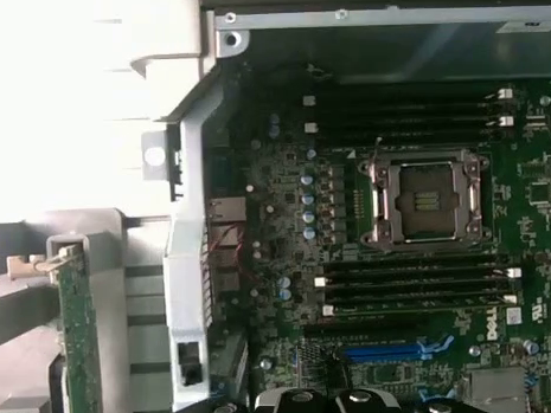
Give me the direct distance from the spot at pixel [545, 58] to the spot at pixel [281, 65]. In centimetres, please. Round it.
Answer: 18
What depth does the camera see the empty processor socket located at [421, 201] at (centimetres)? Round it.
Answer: 35
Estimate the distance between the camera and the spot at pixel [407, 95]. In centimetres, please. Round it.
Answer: 35
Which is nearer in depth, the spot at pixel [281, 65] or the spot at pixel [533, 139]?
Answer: spot at pixel [281, 65]
